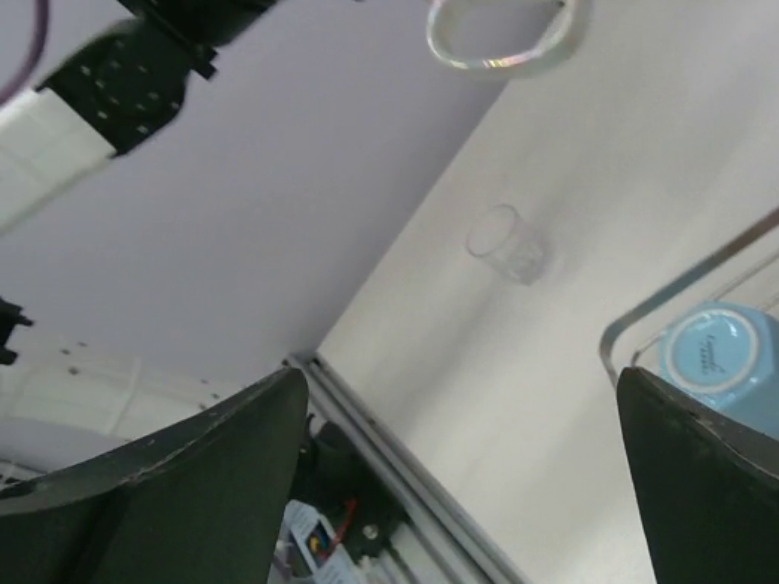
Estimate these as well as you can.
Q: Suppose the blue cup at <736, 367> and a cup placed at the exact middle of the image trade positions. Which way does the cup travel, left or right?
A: right
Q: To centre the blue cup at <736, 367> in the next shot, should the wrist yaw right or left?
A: right
